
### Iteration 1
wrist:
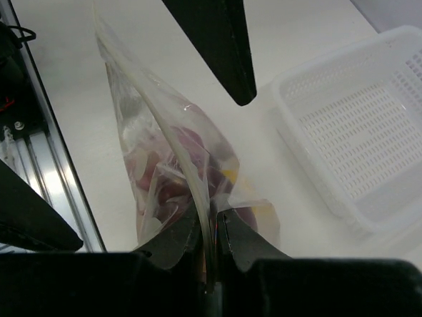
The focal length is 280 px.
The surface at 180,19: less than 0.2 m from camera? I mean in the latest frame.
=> Yes

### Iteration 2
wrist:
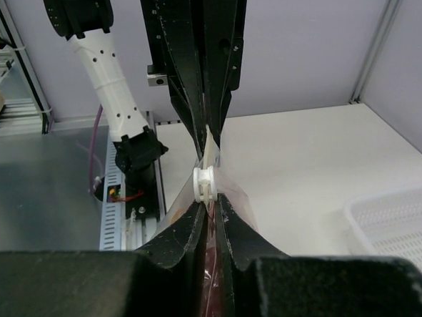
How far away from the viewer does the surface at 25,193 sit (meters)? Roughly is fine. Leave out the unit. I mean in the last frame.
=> 0.63

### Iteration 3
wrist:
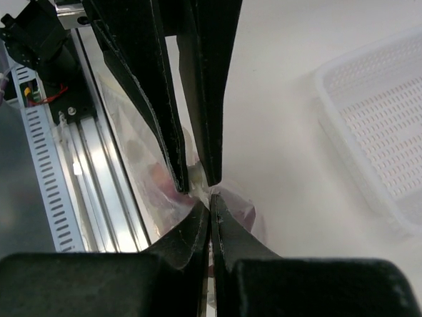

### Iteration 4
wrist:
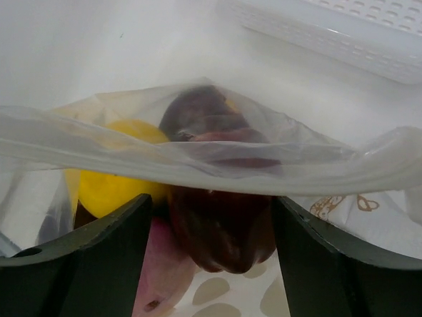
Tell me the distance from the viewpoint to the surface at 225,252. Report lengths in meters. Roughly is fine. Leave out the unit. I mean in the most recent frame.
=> 0.15
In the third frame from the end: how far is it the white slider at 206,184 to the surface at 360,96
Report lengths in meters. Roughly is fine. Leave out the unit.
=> 1.03
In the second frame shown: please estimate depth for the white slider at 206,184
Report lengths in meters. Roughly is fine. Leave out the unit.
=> 0.13
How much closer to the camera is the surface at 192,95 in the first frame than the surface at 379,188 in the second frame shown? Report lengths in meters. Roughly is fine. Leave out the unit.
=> 0.14
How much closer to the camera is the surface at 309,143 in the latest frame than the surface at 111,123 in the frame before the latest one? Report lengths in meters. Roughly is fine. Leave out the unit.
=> 0.22
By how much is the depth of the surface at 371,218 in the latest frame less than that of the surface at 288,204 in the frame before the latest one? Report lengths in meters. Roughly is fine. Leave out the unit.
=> 0.21
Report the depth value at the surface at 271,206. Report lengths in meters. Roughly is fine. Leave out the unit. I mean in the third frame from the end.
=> 0.61
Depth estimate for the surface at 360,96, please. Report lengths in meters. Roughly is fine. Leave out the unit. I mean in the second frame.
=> 0.98
